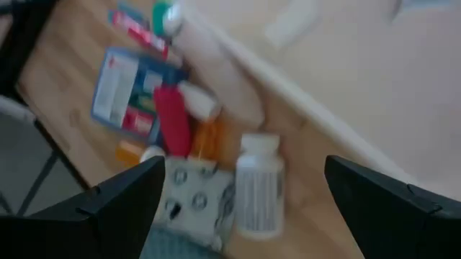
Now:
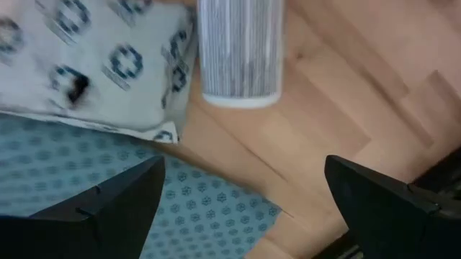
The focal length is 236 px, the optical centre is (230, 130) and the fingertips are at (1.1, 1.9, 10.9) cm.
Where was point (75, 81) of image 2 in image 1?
[175, 206]
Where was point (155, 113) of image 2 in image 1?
[211, 228]
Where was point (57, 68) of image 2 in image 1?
[169, 199]
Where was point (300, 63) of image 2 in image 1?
[303, 208]
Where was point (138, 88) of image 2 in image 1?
[203, 214]
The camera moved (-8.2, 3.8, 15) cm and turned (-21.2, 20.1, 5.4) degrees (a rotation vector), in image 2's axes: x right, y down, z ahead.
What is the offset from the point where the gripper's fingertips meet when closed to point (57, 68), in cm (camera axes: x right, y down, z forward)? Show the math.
Match in image 1: (169, 199)
Lens distortion: small
Corrected for the turn = (169, 199) rotated by (21.2, -20.1, -5.4) degrees = (76, 123)
Shift in y = 123 - 68 = 55 px
Pixels from centre = 123 - 130 = -7 px
Depth = (focal length * move down - pixels from centre * move ahead) / shift = (236 * 3.8 - (-7) * 15) / 55 = (896.8 - (-105)) / 55 = 1001.8 / 55 = 18.2 cm
Right of the camera ~ -13.5 cm
Down from the camera ~ -4.8 cm
From the fingertips = (right, down, depth) - fingertips = (-13.5, -4.8, 18.2) - (1.1, 1.9, 10.9) = (-14.6, -6.7, 7.3) cm
Between the fingers? no
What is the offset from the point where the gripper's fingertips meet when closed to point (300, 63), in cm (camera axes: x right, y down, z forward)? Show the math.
Match in image 1: (303, 208)
Lens distortion: small
Corrected for the turn = (303, 208) rotated by (21.2, -20.1, -5.4) degrees = (218, 113)
Shift in x = 218 - 300 = -82 px
Pixels from centre = 218 - 230 = -12 px
Depth = (focal length * move right - pixels from centre * move ahead) / shift = (236 * (-8.2) - (-12) * 15) / (-82) = (-1935.2 - (-180)) / (-82) = -1755.2 / (-82) = 21.4 cm
Right of the camera = (x - centre x) * depth / focal length = (300 - 230) * 21.4 / 236 = 6.3 cm
Down from the camera = (y - centre y) * depth / focal length = (63 - 130) * 21.4 / 236 = -6.1 cm
From the fingertips = (right, down, depth) - fingertips = (6.3, -6.1, 21.4) - (1.1, 1.9, 10.9) = (5.2, -8.0, 10.5) cm
Between the fingers? no
